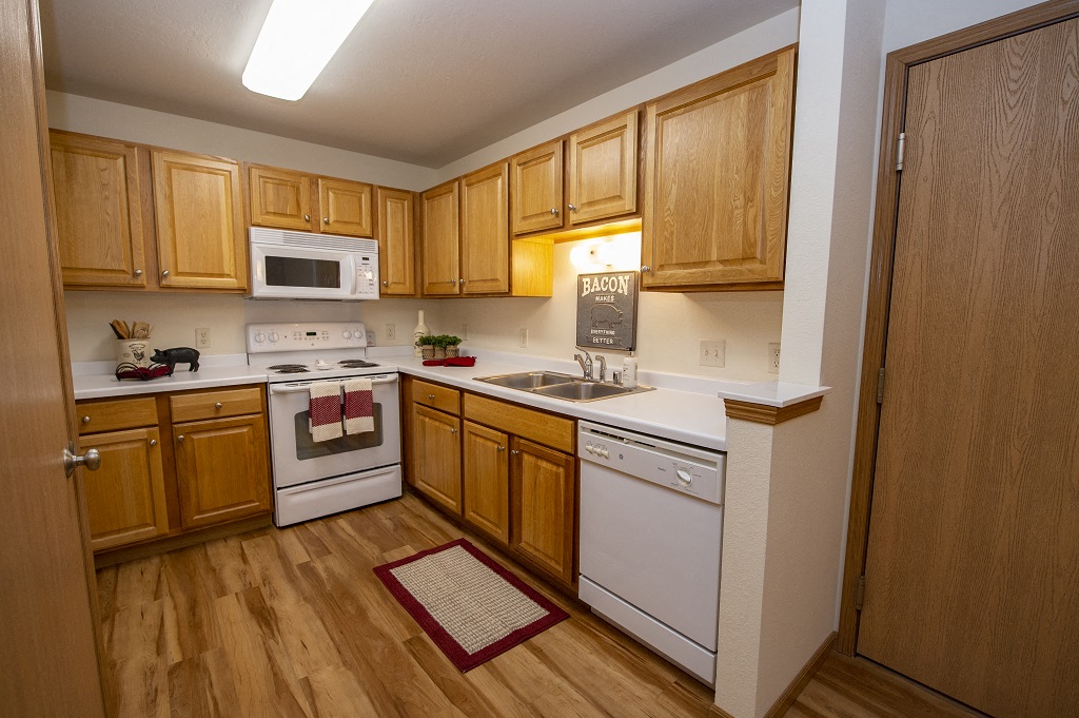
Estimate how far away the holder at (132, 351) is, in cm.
268.4
